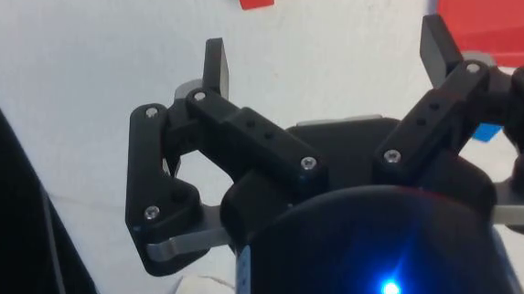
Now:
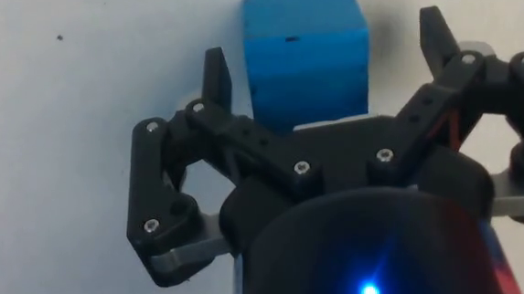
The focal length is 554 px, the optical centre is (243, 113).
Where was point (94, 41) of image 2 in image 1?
out of view
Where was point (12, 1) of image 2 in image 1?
out of view
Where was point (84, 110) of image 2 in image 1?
out of view
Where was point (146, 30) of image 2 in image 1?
out of view
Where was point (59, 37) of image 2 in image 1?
out of view
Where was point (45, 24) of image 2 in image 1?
out of view
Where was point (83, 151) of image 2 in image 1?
out of view
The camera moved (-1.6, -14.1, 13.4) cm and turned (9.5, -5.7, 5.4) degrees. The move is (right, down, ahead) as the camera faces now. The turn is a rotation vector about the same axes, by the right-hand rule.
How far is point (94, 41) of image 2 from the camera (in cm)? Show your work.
Same point in image 1: out of view, so can't triangulate
Depth ~ 27.9 cm
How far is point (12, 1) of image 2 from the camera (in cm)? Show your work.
Same point in image 1: out of view, so can't triangulate
Depth ~ 26.8 cm
